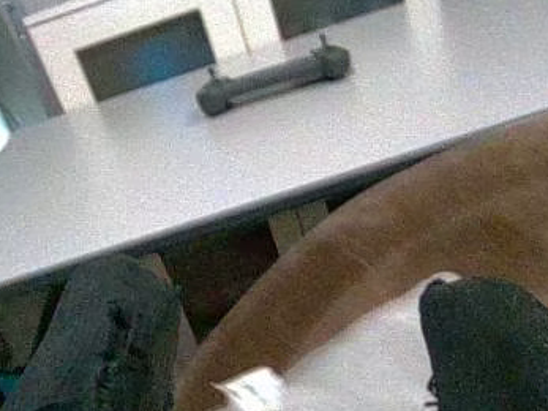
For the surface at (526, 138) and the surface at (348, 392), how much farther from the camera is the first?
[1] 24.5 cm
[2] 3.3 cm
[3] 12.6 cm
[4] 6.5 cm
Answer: 1
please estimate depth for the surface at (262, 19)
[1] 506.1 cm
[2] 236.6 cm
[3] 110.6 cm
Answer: 3
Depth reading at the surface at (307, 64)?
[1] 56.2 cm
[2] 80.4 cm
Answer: 2
